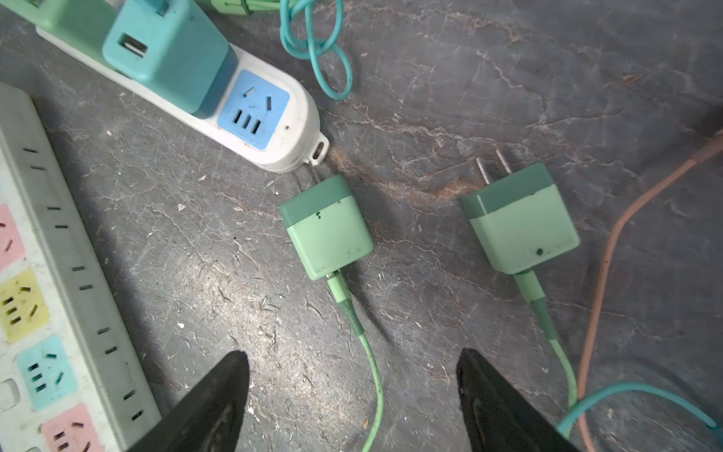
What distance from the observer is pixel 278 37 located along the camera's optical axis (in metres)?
0.18

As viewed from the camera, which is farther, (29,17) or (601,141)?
(601,141)

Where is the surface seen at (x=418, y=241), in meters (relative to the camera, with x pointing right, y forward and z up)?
(0.035, 0.174, -0.008)

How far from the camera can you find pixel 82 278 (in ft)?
0.58

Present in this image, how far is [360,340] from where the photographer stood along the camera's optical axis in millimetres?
164

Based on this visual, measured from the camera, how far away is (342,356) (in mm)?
179

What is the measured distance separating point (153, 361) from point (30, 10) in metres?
0.19

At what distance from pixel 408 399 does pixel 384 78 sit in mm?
190

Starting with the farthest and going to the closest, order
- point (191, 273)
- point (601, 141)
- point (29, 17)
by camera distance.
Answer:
1. point (191, 273)
2. point (601, 141)
3. point (29, 17)

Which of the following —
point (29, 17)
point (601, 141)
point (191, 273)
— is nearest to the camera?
point (29, 17)

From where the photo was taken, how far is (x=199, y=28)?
4.62 inches

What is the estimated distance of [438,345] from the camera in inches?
6.85

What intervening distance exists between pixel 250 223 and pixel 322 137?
0.237 feet

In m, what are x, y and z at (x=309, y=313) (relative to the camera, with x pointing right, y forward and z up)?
(-0.034, 0.180, -0.053)

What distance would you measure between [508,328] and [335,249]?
0.11m

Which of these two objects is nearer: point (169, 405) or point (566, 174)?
point (566, 174)

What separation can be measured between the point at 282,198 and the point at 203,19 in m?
0.10

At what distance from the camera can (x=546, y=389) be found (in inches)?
6.66

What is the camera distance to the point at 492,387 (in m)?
0.08

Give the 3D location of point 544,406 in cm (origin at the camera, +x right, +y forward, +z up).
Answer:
(10.7, 16.9, -9.9)

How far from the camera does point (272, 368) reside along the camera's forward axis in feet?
0.60

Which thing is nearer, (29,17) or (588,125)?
(29,17)

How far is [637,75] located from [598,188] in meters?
0.07
